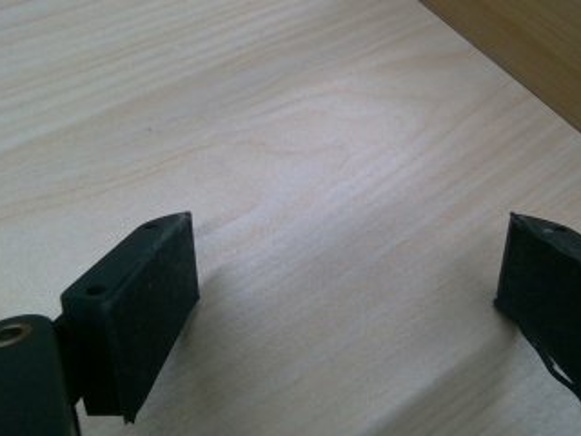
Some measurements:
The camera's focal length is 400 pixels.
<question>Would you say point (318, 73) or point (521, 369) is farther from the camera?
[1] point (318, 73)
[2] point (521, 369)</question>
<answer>1</answer>
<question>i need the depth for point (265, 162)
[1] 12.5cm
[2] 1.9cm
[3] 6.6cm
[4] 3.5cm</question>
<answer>1</answer>
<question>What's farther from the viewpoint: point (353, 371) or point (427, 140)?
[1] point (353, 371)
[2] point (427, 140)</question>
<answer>2</answer>
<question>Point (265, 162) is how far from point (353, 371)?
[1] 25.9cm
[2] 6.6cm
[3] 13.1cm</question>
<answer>2</answer>
